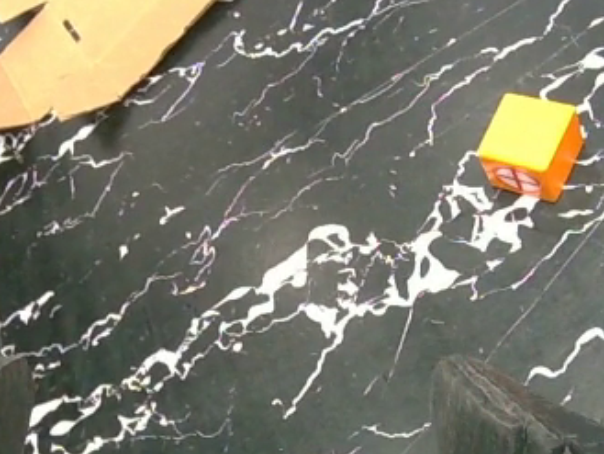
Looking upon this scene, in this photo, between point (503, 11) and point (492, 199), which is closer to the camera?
point (492, 199)

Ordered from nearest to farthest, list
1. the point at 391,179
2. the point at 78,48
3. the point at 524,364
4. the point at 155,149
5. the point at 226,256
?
the point at 524,364 < the point at 391,179 < the point at 226,256 < the point at 155,149 < the point at 78,48

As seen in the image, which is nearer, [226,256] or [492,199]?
[492,199]

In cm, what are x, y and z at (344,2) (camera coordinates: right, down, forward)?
(2.2, -11.7, 39.3)

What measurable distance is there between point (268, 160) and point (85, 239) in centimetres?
12.1

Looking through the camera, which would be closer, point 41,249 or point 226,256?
point 226,256

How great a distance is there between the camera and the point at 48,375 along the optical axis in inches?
15.11

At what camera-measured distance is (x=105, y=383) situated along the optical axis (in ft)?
1.196

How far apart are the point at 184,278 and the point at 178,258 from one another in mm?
12

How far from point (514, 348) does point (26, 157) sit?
33.3 centimetres

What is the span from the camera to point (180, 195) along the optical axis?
0.391 m

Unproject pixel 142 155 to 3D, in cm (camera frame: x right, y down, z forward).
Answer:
(-9.2, -4.1, 41.7)

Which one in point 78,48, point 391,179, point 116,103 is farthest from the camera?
point 78,48

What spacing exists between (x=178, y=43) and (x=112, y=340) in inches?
7.25

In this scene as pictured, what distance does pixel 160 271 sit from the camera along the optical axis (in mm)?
377

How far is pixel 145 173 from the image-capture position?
1.343ft

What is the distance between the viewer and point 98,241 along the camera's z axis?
0.406 meters

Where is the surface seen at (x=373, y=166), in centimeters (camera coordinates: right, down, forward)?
(3.3, -2.8, 34.4)

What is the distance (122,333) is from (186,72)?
0.515 feet

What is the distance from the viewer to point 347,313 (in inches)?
12.56

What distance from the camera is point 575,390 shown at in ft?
0.872

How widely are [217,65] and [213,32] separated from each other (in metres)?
0.026

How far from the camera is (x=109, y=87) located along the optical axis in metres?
0.443
